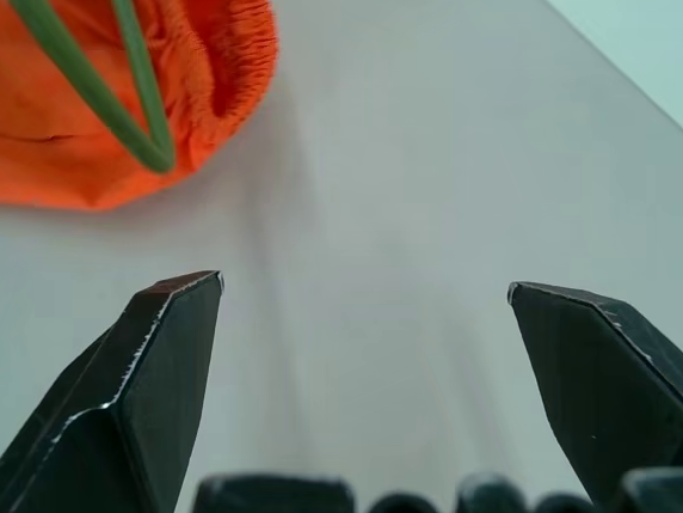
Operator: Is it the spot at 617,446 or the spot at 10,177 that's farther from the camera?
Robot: the spot at 10,177
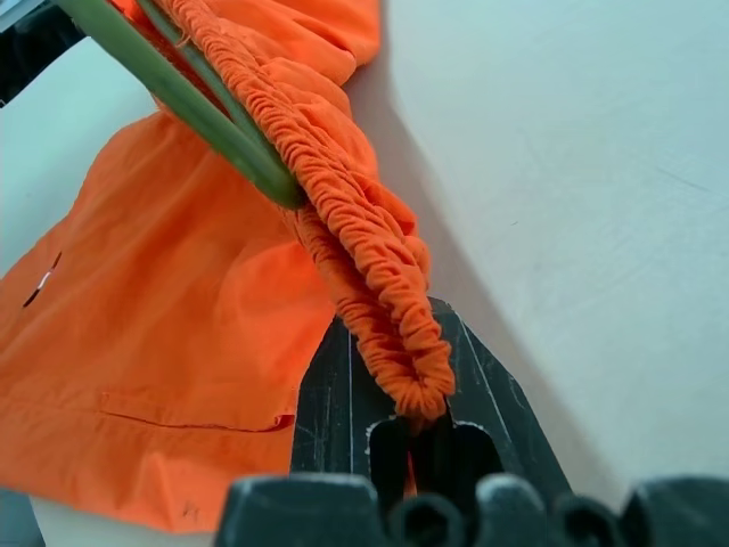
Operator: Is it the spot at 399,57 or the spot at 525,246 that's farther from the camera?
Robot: the spot at 399,57
